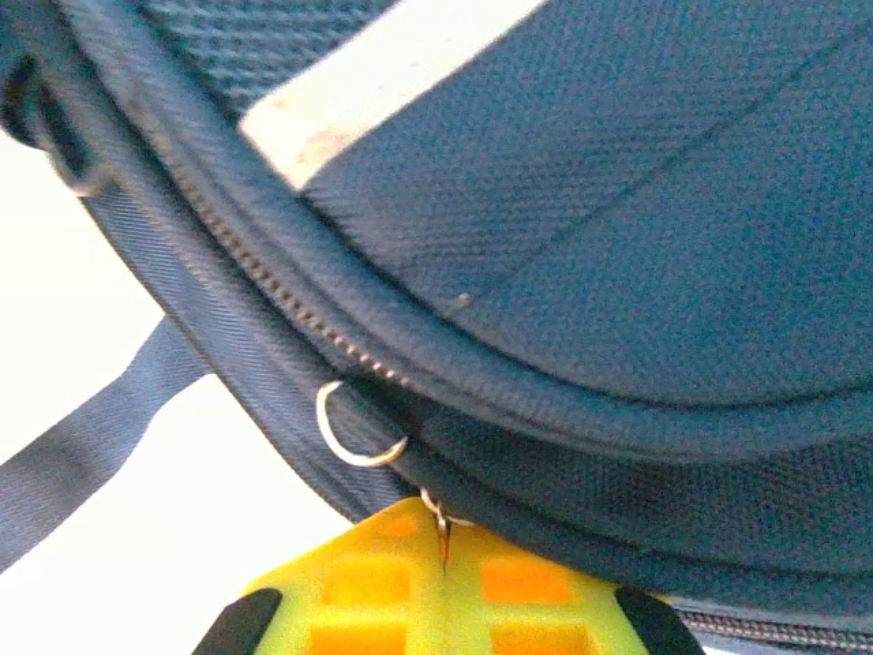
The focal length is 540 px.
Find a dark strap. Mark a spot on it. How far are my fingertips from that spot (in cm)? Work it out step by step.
Where the fingertips would meet: pixel (446, 531), depth ≈ 9.3 cm
Dark strap: pixel (56, 474), depth ≈ 15.5 cm
Ahead = object depth - fingertip depth = 15.5 - 9.3 = 6.2 cm
Right of the fingertips ≈ -11.4 cm
Down from the fingertips ≈ 0.7 cm
Straight-line distance = √(ahead² + right² + down²) = √(6.2² + (-11.4)² + 0.7²) = 13.0 cm
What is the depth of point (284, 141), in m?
0.061
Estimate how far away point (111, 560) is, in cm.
16.2
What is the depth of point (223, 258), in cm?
7.4
